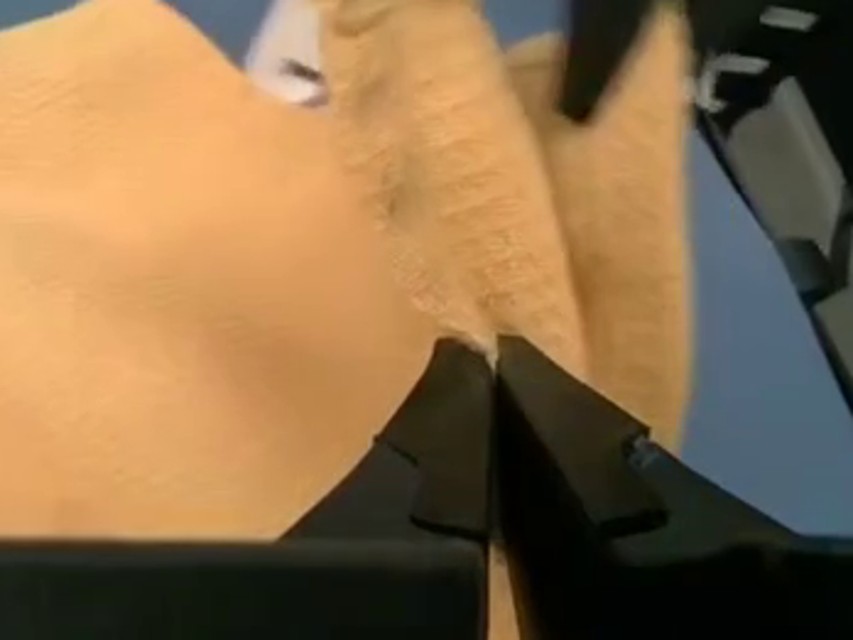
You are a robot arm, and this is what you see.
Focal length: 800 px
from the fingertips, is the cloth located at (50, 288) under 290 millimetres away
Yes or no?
yes

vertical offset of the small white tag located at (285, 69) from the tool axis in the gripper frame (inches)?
up 0.8 inches

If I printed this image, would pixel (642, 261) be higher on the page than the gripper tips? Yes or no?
yes

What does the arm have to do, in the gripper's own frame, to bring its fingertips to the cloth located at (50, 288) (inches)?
left 4.0 inches, down 0.8 inches, forward 3.4 inches

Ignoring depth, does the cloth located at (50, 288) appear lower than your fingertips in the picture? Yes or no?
no

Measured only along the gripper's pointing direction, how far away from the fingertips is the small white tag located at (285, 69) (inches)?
around 6.8 inches

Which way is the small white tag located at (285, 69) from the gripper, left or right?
left

